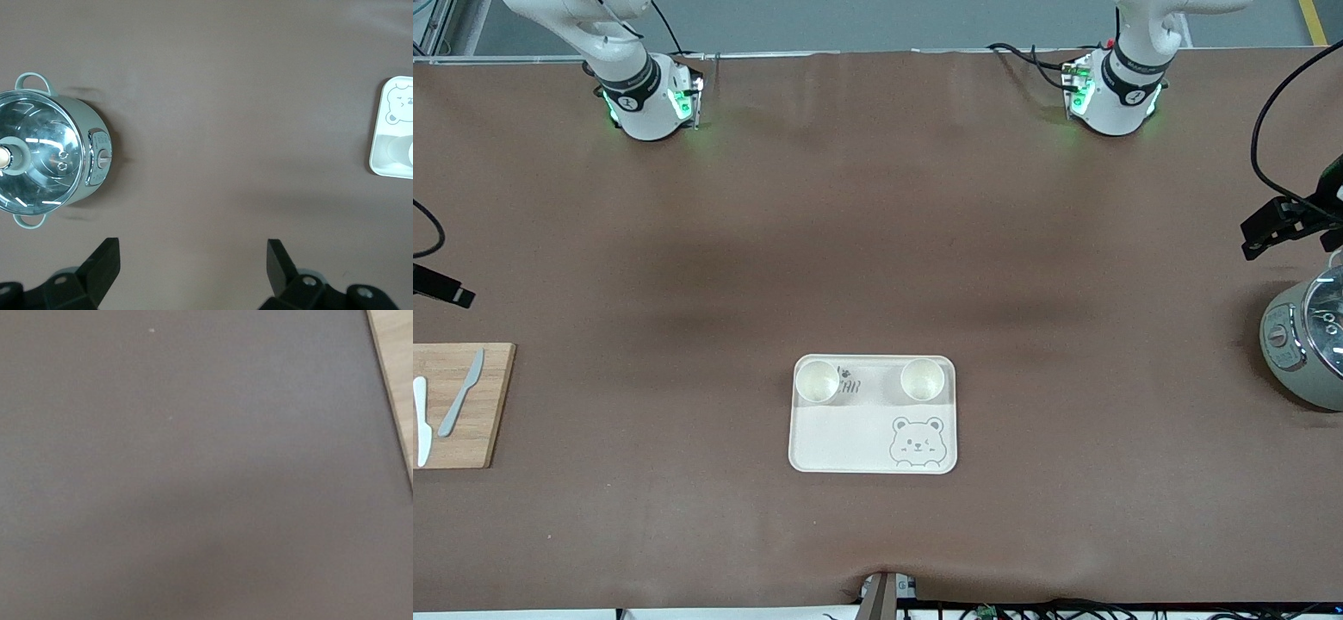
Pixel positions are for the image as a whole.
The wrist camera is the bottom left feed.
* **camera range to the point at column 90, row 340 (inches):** 21.7
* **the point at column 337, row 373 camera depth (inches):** 20.3
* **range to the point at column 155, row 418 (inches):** 21.6
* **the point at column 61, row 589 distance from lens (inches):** 23.0
